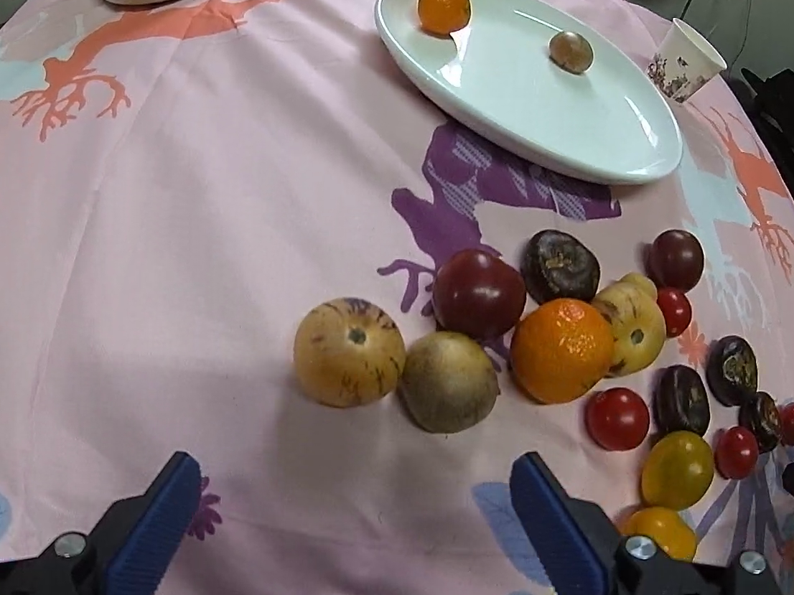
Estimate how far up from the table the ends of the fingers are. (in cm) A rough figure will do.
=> The drop is 4 cm.
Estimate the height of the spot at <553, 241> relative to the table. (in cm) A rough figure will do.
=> It's 2 cm up.
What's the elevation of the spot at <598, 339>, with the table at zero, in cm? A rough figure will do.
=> Its height is 4 cm.
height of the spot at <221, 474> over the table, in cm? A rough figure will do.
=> It's 0 cm up.
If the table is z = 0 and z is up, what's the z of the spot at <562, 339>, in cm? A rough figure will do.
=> Its height is 3 cm.
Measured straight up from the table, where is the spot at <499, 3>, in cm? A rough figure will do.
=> It's 2 cm up.
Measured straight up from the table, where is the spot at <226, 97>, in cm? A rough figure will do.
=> Its height is 0 cm.
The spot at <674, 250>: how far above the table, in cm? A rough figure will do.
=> It's 3 cm up.
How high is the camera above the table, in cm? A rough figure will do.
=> The camera is at 18 cm.
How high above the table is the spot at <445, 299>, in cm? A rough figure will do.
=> It's 2 cm up.
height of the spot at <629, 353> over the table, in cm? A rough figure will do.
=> It's 2 cm up.
